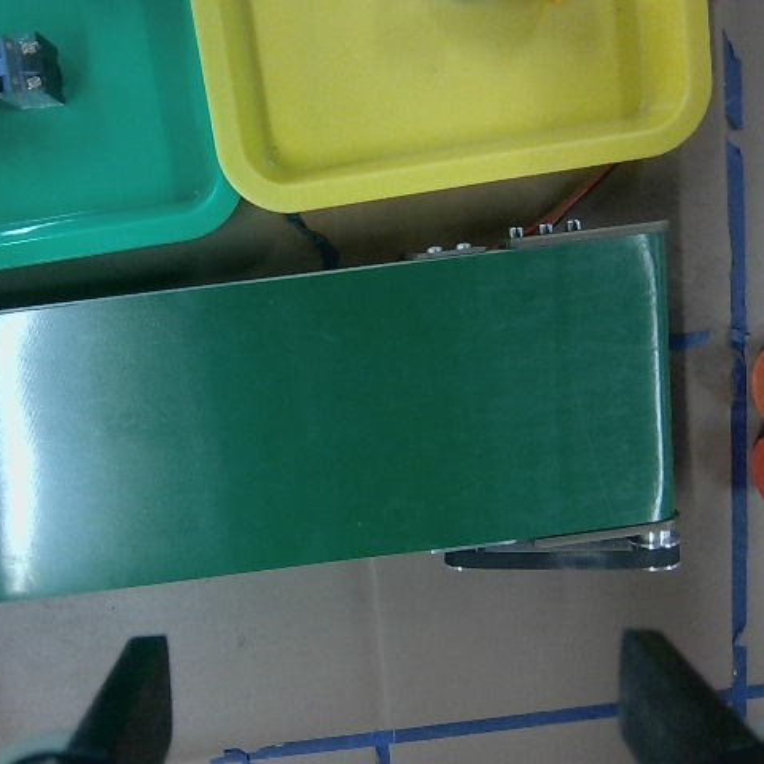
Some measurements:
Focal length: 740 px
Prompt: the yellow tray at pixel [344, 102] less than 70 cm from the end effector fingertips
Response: yes

